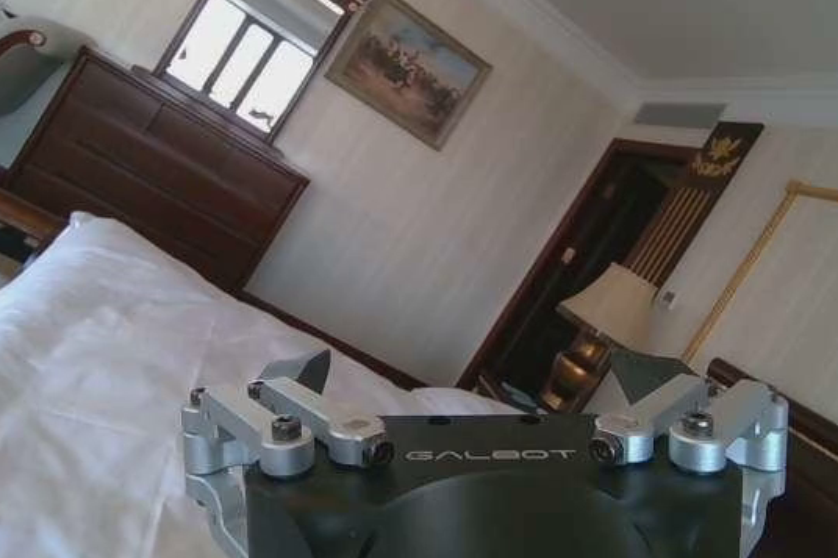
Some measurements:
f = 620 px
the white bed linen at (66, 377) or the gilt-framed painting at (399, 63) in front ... white bed linen
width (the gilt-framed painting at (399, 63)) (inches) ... 31
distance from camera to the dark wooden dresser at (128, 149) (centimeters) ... 276
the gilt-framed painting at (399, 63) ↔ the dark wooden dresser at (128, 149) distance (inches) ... 59
